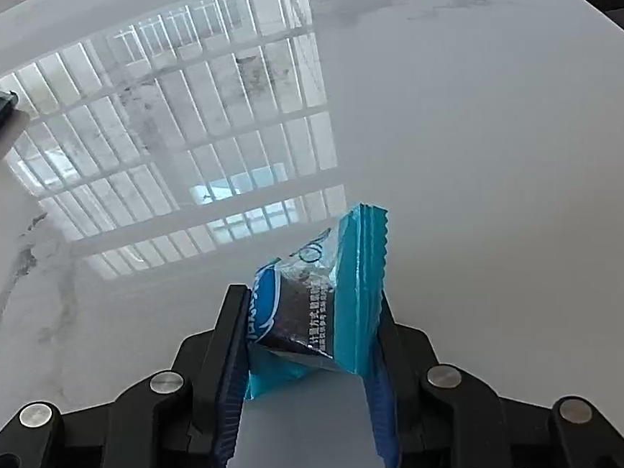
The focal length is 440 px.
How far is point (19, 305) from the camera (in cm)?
15.0
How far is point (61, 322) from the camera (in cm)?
14.2
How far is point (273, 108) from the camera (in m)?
0.204
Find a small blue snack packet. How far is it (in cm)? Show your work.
Pixel: (315, 303)
Opposite edges: (251, 299), (380, 304)
Size in pixels = √((380 - 251)² + (304 - 299)²) = 129 px
Actual size ≈ 3.0 cm
Distance = focal length × actual size / size in pixels = 440 × 3.0 / 129 = 10.2 cm
